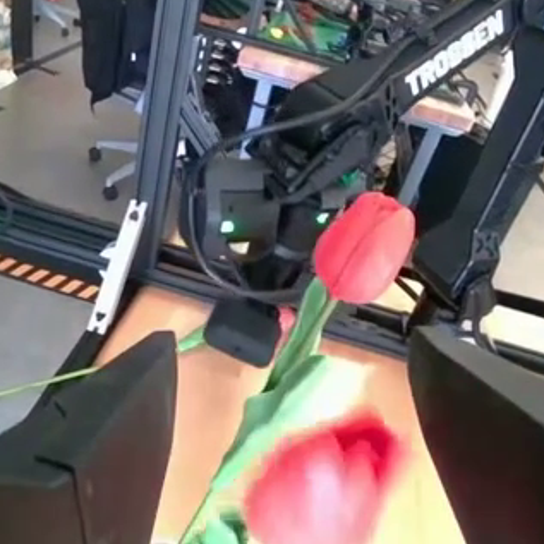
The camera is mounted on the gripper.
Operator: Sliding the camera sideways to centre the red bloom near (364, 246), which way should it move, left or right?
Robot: Right
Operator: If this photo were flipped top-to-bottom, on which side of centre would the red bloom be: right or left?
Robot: Right
